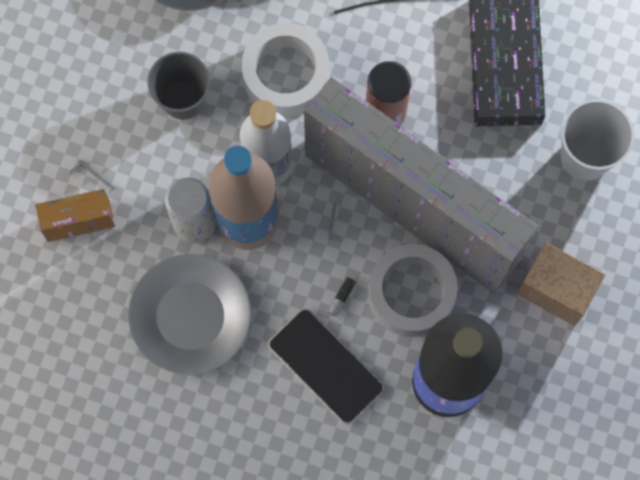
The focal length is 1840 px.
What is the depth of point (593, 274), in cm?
219.8
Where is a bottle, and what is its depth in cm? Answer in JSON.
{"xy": [244, 199], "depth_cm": 207.5}
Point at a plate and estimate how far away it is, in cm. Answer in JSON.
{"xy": [189, 314], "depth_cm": 226.1}
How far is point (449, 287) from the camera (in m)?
2.224
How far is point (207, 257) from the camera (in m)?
2.261
